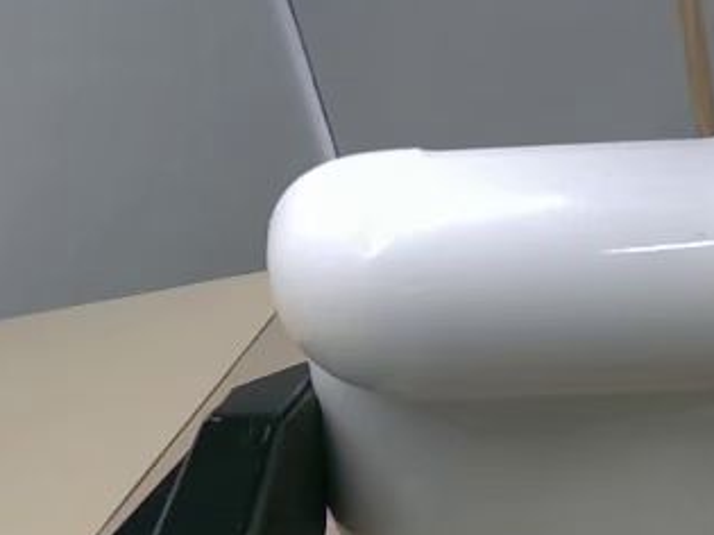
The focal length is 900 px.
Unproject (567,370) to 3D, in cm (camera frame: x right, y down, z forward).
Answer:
(1.7, 0.8, 7.1)

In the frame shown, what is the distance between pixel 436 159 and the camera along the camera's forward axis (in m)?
0.077

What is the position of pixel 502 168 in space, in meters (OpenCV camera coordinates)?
(0.012, -0.008, 0.074)

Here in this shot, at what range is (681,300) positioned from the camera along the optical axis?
6.7cm

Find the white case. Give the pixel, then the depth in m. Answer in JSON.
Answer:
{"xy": [574, 363], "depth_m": 0.071}

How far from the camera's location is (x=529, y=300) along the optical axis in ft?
0.229

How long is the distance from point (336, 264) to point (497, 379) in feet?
0.054

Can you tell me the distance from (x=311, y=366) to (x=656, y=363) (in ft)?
0.112

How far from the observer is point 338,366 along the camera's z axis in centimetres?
7.5

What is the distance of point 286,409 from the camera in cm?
8.3

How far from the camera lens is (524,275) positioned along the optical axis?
0.070 metres

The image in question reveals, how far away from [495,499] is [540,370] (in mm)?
20

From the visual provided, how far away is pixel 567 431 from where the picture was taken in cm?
8.2

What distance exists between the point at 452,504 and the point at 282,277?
0.096 feet

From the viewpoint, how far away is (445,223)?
0.234ft
